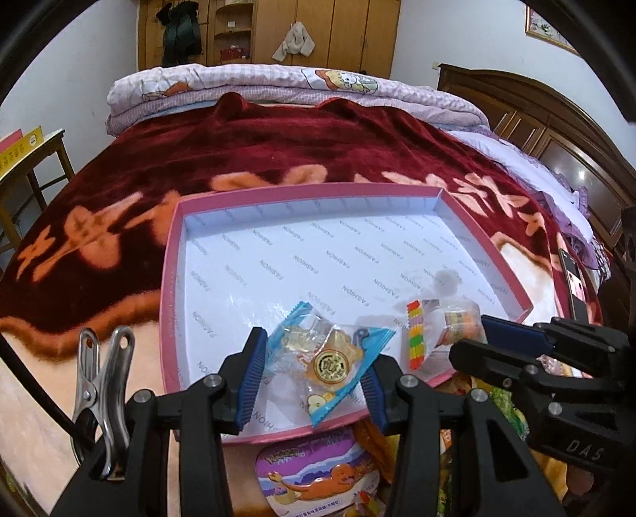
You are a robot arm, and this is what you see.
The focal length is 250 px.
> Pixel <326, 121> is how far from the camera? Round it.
In camera coordinates, pixel <326, 121> has a depth of 54 centimeters.
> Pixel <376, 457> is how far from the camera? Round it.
In camera coordinates, pixel <376, 457> has a depth of 9 centimeters.
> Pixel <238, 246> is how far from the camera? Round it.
In camera coordinates, pixel <238, 246> has a depth of 19 centimeters.
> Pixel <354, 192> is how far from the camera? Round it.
In camera coordinates, pixel <354, 192> has a depth of 22 centimeters.
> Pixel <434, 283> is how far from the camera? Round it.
In camera coordinates, pixel <434, 283> has a depth of 19 centimeters.
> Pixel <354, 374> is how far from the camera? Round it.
In camera coordinates, pixel <354, 374> has a depth of 9 centimeters.
